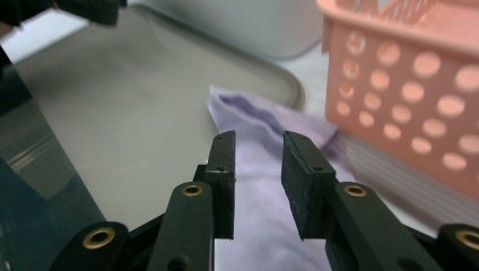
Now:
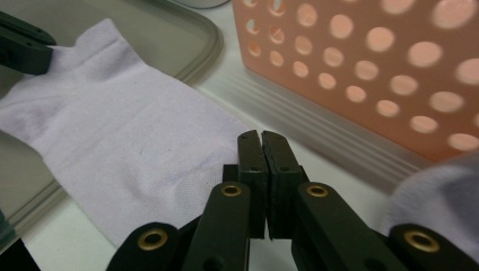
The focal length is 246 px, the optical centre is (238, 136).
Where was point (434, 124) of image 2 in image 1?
out of view
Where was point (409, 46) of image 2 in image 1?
out of view
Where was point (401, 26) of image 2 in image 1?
out of view
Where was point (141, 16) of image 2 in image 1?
[225, 64]
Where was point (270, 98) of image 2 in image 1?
[357, 155]
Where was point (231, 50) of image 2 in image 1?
[313, 102]
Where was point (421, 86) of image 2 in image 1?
out of view
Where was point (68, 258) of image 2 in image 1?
out of view
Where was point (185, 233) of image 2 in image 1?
on the gripper
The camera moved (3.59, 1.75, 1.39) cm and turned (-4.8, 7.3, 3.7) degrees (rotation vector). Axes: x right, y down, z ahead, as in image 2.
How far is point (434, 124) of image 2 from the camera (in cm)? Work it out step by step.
In image 1: out of view, so can't triangulate
Depth ≈ 10.0 cm
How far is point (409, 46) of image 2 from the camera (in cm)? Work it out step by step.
In image 1: out of view, so can't triangulate
Depth ≈ 8.4 cm
